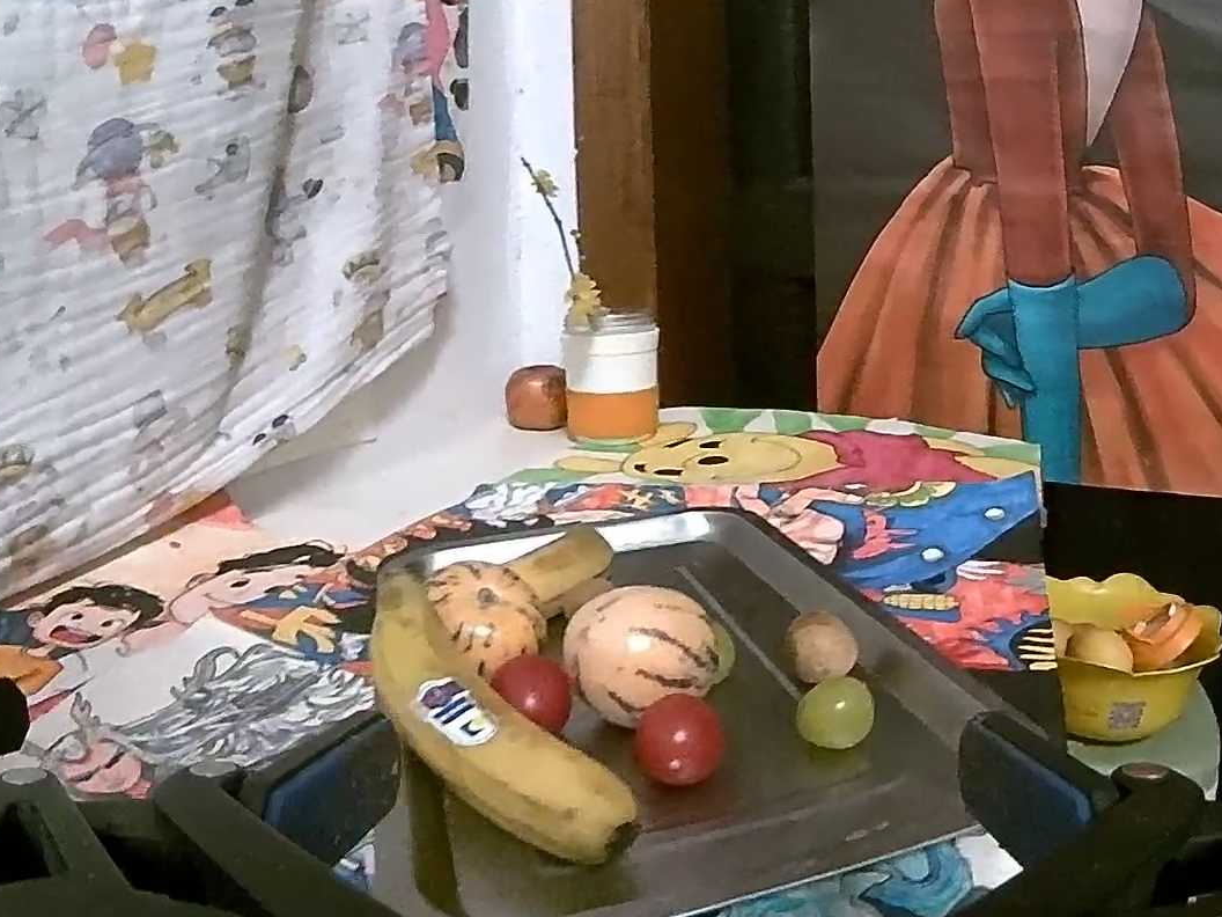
If the yellow bowl at x=1109, y=708 is the target, which direction of camera turn would correct the aim, left or right?
1. left
2. right
2

Which side of the frame, right or left, holds the yellow bowl at x=1109, y=708?
1. left
2. right
2

If the banana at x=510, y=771 and the green grape at x=839, y=708 were swept rightward together in the camera's view, which of the banana or the green grape at x=839, y=708 would be at the back, liable to be bumped from behind?
1. the banana
2. the green grape
1

If an object at the centre and the green grape at x=839, y=708 were listed from right to left, would the green grape at x=839, y=708 be listed before or after the centre object?
1. before
2. after
1

